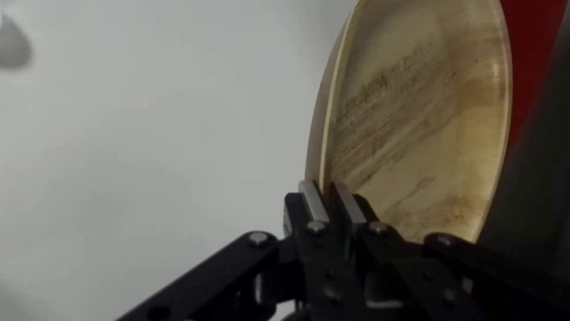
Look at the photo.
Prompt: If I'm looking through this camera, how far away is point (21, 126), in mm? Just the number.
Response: 272

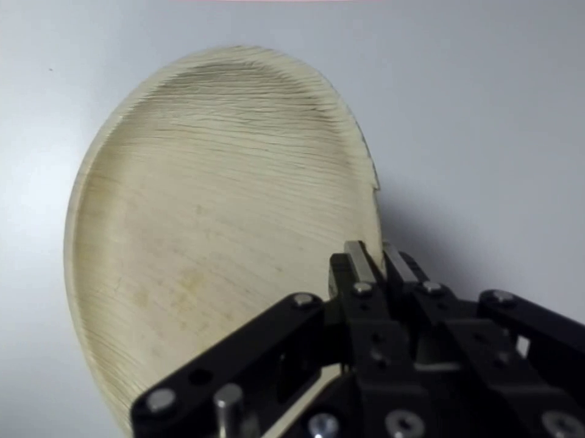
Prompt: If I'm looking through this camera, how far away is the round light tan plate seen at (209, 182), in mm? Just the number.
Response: 219

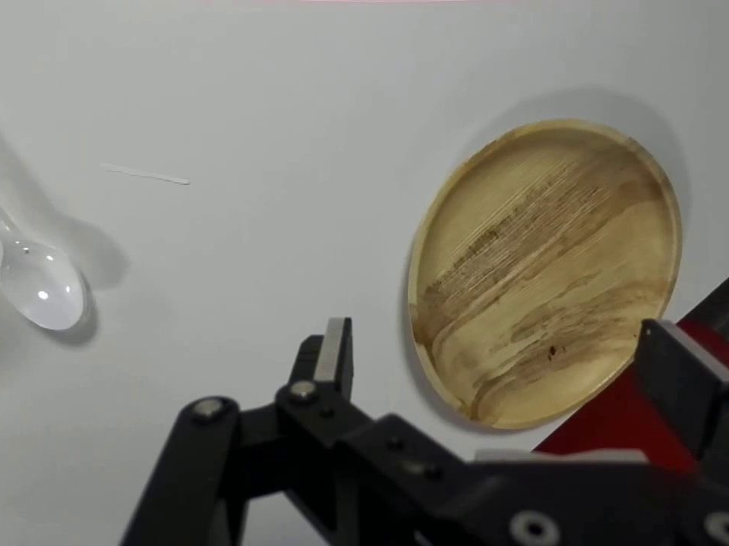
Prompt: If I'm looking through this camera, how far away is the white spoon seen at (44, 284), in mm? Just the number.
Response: 319

